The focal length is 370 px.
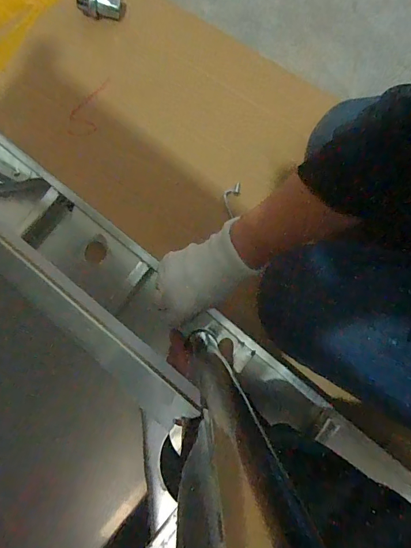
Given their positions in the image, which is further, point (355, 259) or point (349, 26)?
point (349, 26)

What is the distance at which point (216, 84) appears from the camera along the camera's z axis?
55.0 centimetres

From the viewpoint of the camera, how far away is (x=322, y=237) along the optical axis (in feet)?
1.209

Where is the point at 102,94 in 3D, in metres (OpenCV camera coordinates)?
(-0.162, -0.283, 0.549)

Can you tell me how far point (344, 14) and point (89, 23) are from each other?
1.353 feet

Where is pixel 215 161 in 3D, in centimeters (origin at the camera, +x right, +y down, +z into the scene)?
(1.3, -17.2, 54.4)

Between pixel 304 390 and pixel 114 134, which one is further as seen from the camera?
pixel 114 134

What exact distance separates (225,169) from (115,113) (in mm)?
189

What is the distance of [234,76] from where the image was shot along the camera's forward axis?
0.552m

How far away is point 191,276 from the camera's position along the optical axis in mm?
392

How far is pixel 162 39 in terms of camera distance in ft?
1.810

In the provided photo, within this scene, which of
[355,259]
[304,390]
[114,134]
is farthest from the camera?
[114,134]

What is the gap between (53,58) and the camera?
0.556 metres

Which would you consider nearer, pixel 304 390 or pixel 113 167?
pixel 304 390

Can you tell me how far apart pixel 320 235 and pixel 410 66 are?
393 millimetres

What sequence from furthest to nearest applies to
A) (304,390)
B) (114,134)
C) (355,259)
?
(114,134) > (304,390) > (355,259)

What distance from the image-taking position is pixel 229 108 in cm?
55.1

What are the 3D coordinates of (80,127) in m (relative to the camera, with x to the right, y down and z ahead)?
(-0.193, -0.227, 0.541)

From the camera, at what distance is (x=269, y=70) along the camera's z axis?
559mm

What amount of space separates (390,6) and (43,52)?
563mm

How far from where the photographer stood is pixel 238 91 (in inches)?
21.75

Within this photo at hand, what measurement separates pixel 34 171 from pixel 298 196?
365 millimetres

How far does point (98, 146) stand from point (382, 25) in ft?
1.601
